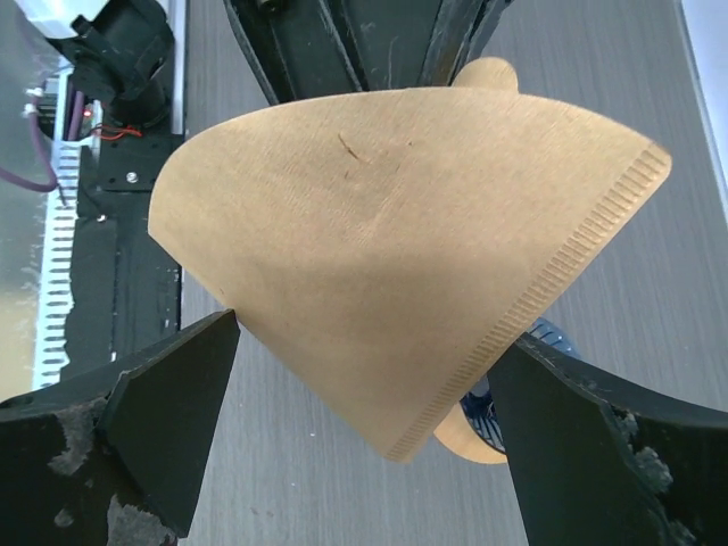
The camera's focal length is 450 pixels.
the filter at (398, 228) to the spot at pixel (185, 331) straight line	7 cm
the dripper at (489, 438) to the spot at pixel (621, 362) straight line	33 cm
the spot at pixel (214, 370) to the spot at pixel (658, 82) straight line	75 cm
